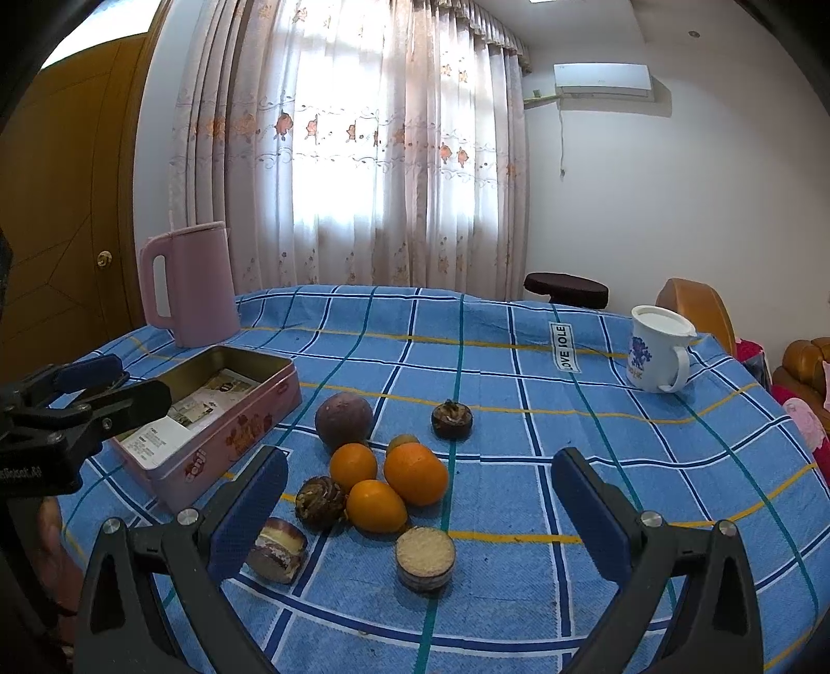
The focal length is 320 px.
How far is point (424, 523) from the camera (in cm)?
19.7
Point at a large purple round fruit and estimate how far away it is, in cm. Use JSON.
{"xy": [344, 417], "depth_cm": 24.6}
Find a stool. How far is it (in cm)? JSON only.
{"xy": [566, 289], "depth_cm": 189.8}
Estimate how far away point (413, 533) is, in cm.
16.1
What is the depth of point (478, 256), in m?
2.134
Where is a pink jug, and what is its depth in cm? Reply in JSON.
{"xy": [203, 317], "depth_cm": 46.3}
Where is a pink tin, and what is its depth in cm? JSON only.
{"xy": [208, 454], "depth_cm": 20.8}
